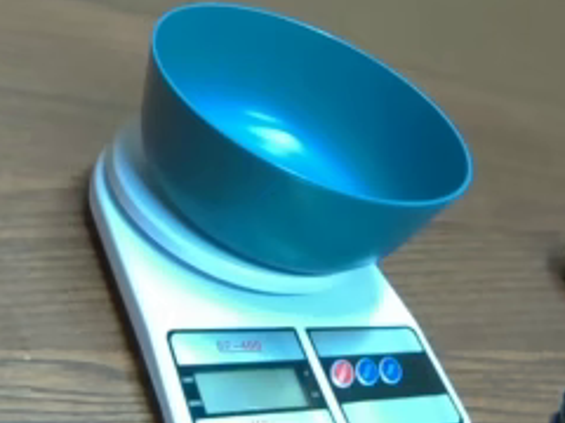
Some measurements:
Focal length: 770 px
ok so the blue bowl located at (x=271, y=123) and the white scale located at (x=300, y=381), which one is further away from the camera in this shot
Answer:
The blue bowl
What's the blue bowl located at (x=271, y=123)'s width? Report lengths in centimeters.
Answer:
13.4 cm
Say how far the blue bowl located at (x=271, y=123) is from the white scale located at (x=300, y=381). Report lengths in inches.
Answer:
6.7 in
